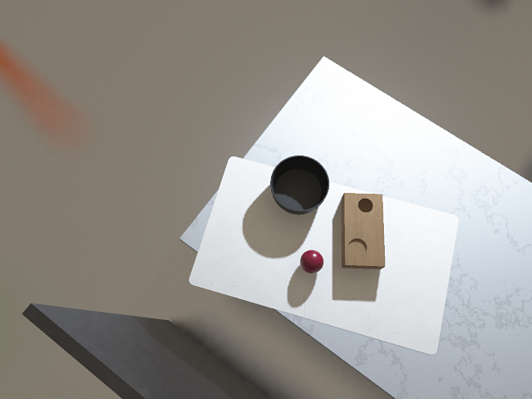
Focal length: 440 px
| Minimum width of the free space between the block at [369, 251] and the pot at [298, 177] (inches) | 1.6 |
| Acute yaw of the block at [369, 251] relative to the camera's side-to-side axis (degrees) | 88 |
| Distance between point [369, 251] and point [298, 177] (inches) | 10.3 |
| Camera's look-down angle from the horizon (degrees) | 73 |
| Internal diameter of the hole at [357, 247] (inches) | 1.8 |
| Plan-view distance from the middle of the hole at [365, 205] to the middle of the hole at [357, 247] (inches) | 4.3 |
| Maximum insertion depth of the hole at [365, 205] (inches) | 0.8 |
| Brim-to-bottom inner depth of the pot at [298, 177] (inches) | 2.6 |
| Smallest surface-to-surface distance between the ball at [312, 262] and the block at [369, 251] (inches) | 1.9 |
